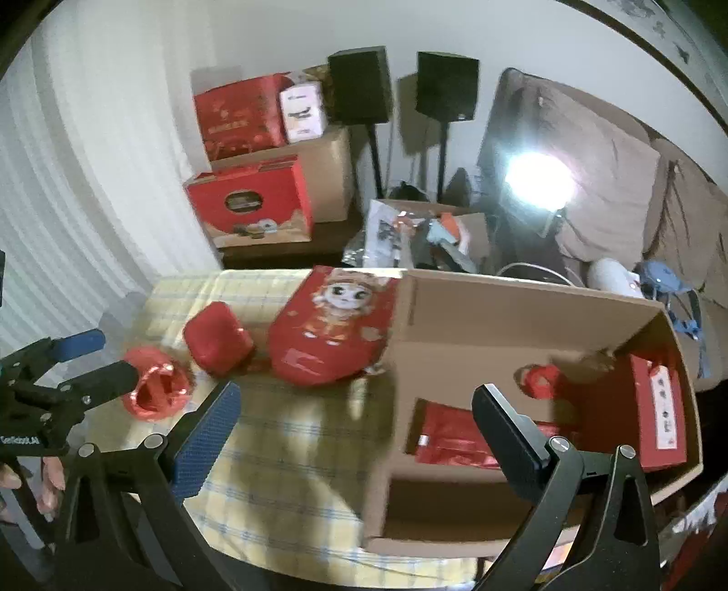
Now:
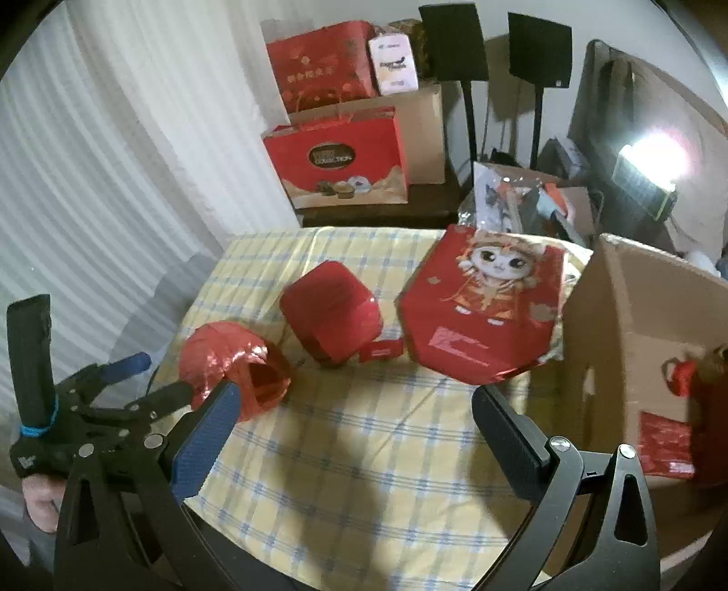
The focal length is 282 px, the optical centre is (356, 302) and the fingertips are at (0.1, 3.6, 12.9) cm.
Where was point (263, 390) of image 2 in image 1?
[172, 395]
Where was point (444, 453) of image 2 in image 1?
[296, 444]
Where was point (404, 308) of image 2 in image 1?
[272, 335]
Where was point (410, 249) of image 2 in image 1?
[283, 288]
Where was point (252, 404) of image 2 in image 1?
[165, 405]
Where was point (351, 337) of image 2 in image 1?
[229, 357]
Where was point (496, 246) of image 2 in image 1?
[346, 282]
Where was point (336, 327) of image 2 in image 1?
[218, 350]
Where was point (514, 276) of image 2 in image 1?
[355, 306]
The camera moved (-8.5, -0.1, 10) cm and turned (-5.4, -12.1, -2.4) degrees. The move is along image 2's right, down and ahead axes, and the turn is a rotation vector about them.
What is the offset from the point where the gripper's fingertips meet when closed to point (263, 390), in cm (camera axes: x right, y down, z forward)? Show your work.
Same point in image 1: (172, 395)
Lens distortion: too large to triangulate
Estimated depth ≈ 23.6 cm
Right of the camera ≈ -8.4 cm
Down from the camera ≈ 7.9 cm
Offset = (right, down, depth) − fingertips = (-8.4, 7.9, 23.6) − (0.1, 3.6, 12.9) = (-8.5, 4.3, 10.7) cm
Would closing now pinch that exact spot? no
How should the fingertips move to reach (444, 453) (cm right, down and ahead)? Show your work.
Same point in image 1: (296, 444)
Lens distortion: too large to triangulate
Estimated depth ≈ 20.6 cm
Right of the camera ≈ 7.5 cm
Down from the camera ≈ 12.9 cm
Offset = (right, down, depth) − fingertips = (7.5, 12.9, 20.6) − (0.1, 3.6, 12.9) = (7.4, 9.3, 7.7) cm
Would closing now pinch that exact spot? no
